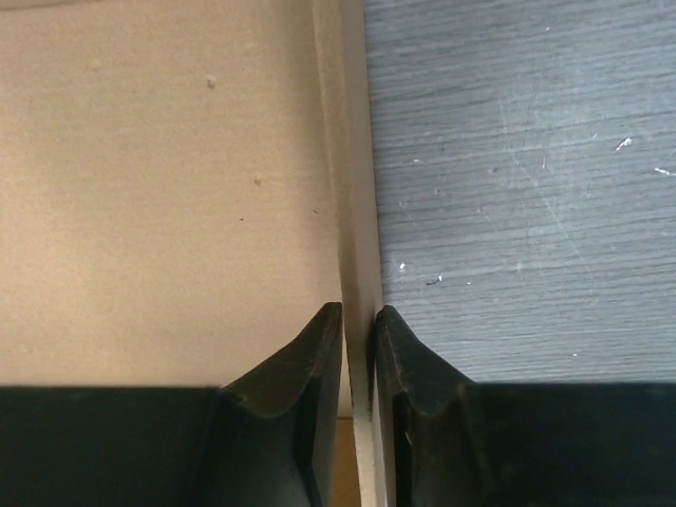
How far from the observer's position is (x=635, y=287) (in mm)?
164

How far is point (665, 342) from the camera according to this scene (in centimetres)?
17.2

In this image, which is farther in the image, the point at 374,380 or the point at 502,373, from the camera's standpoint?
the point at 502,373

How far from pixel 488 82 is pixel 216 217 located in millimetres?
107

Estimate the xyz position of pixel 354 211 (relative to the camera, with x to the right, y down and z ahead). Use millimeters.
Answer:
(5, -12, 129)

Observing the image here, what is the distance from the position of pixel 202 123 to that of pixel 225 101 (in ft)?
0.04

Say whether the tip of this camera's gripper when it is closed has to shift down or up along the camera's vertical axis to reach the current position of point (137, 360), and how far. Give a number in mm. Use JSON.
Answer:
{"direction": "down", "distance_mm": 29}

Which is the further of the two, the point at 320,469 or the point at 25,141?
the point at 25,141

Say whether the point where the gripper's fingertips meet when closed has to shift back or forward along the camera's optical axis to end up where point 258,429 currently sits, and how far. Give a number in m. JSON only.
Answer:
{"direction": "back", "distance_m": 0.105}

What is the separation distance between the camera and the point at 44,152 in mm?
175

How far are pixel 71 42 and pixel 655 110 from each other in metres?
0.19

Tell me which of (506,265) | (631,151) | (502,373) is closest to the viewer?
(631,151)

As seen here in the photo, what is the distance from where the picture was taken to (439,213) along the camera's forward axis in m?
0.16

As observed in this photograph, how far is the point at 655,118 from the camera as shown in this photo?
13.9cm

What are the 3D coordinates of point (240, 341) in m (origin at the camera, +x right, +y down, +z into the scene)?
(-0.042, 0.038, 0.201)

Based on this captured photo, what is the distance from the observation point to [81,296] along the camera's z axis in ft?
0.66

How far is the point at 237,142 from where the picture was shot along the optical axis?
16.1 centimetres

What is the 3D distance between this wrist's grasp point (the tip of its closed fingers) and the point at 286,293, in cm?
4.5

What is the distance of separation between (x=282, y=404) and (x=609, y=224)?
0.456 feet

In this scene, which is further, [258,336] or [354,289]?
[258,336]

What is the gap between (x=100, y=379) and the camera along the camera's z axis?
22.2 cm

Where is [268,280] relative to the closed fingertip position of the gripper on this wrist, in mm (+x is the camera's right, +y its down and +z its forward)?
(-33, -9, 35)

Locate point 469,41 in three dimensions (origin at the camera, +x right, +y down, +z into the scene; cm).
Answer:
(4.1, -6.5, 13.9)

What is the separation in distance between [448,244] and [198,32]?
110mm

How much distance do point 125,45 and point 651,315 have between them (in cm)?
21.2

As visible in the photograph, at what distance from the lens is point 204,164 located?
0.17 m

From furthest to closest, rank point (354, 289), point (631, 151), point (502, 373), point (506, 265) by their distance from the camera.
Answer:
1. point (502, 373)
2. point (506, 265)
3. point (631, 151)
4. point (354, 289)
